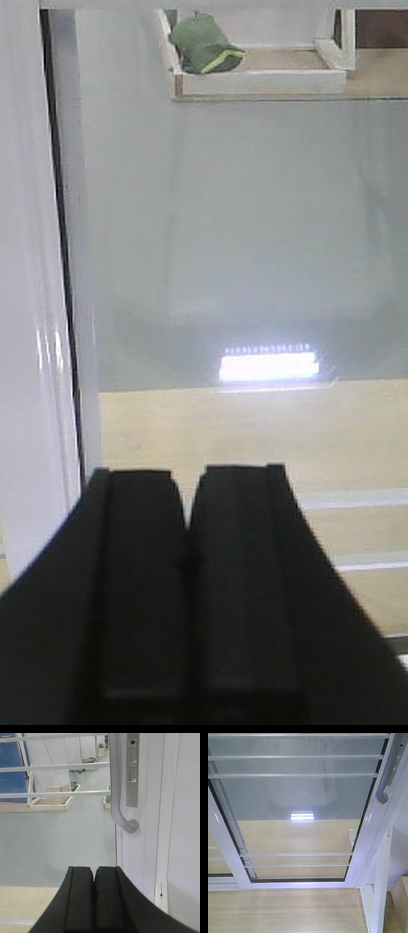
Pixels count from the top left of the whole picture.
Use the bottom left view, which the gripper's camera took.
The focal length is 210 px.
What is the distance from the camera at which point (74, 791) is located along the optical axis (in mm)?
513

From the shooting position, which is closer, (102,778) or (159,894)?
(102,778)

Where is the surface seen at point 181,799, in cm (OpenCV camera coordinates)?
(19.3, -8.0, 49.5)

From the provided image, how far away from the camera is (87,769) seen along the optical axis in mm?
484

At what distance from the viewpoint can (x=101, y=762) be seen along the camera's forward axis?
0.475 metres

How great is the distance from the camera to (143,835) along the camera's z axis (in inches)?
21.12

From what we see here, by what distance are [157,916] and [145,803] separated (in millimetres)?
441

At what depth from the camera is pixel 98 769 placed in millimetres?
483

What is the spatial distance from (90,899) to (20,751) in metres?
0.489

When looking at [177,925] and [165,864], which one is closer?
[177,925]

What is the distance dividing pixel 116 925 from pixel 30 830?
1.823 ft

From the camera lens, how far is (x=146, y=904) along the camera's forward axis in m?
0.083

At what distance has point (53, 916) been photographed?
76 millimetres

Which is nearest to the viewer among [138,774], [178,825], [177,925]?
[177,925]

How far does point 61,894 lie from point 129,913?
30mm

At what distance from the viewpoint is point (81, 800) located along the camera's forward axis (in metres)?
0.525

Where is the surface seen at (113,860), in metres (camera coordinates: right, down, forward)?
(0.039, 0.080, 0.611)
